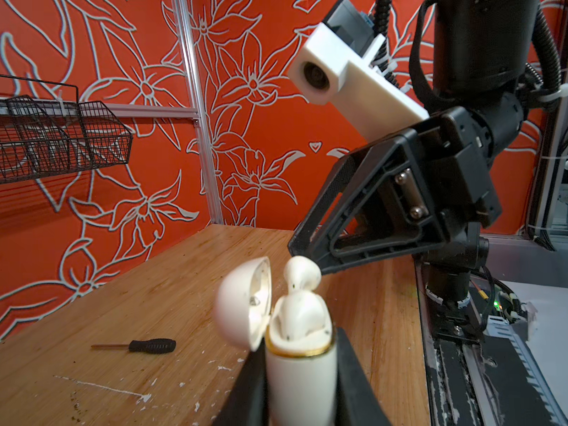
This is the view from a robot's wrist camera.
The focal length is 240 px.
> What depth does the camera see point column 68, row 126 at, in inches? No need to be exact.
Point column 68, row 126 sits about 22 inches away.
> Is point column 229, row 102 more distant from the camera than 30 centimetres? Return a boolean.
true
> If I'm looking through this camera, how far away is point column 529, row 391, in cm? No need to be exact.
27 centimetres.
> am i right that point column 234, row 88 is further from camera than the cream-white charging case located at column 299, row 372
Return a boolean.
true
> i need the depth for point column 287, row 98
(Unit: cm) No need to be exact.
Maybe 76 centimetres.
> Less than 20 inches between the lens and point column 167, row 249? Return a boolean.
false
